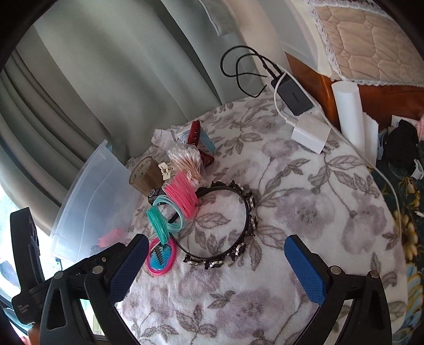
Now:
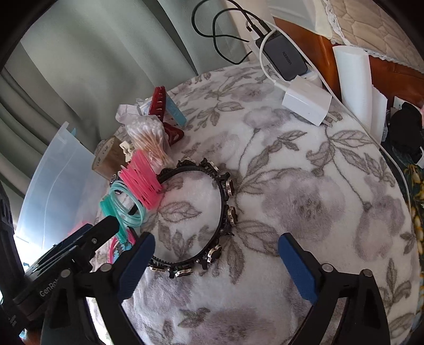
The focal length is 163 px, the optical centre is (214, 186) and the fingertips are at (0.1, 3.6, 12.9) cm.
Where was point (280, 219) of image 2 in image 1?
[287, 223]
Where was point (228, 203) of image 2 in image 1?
[251, 214]
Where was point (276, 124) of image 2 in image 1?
[287, 154]
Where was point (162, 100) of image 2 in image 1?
[196, 131]
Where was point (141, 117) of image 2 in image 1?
[179, 144]
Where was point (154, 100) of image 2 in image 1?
[191, 131]
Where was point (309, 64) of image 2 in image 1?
[314, 100]
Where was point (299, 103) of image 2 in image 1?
[304, 137]
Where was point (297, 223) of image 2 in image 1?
[299, 226]
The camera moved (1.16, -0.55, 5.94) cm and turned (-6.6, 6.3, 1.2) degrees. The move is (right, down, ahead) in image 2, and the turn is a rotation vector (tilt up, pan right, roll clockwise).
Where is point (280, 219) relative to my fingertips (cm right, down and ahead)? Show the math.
Same point in image 1: (287, 223)
Lens distortion: too large to triangulate
Estimated depth: about 12.4 cm
Right of the camera: about 5.4 cm
Down from the camera: about 2.6 cm
Offset = (right, down, depth) - fingertips = (5.4, 2.6, 12.4) - (0.1, 3.6, 12.9) = (5.3, -1.0, -0.5) cm
If I closed now, would that point be between the fingertips? no
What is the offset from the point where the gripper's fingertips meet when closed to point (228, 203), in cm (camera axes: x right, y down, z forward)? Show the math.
Same point in image 1: (251, 214)
Lens distortion: small
Without the rotation = (251, 214) rotated by (6.6, -6.3, -1.2) degrees = (233, 194)
Parallax in y = 194 - 203 = -9 px, too small to triangulate
Estimated depth: about 15.2 cm
Right of the camera = (x - centre x) * depth / focal length = (228 - 214) * 15.2 / 163 = 1.3 cm
Down from the camera = (y - centre y) * depth / focal length = (203 - 186) * 15.2 / 163 = 1.6 cm
Offset = (right, down, depth) - fingertips = (1.3, 1.6, 15.2) - (0.1, 3.6, 12.9) = (1.2, -2.0, 2.3) cm
If I closed now, would that point be between the fingertips? no
